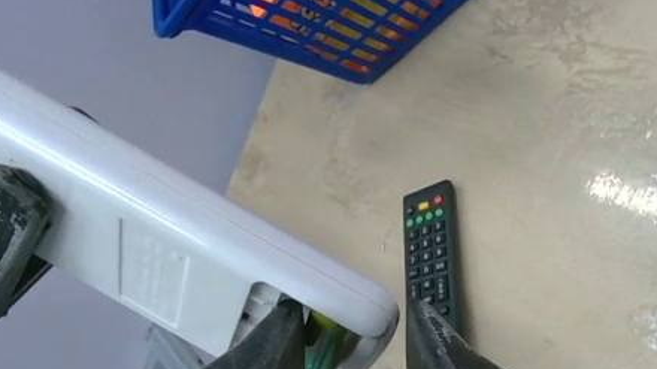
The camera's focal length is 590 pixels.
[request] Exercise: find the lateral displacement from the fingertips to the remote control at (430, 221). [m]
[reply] right: 0.055 m
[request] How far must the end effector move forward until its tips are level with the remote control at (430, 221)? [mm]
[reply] 225 mm
